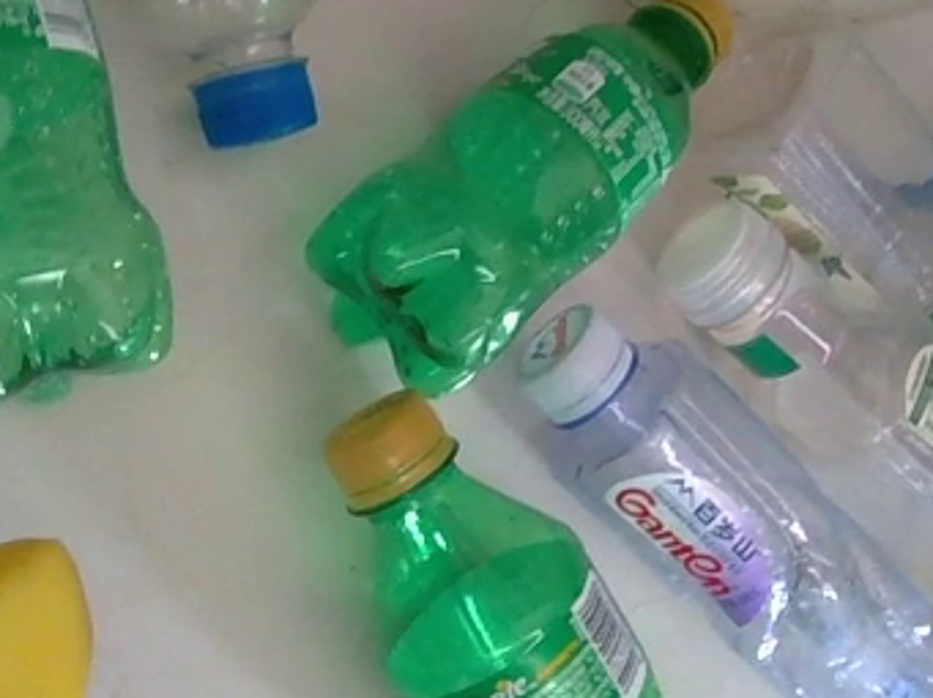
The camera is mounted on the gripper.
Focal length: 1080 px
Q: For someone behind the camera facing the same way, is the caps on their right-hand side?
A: no
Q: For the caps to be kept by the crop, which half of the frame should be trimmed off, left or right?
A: right
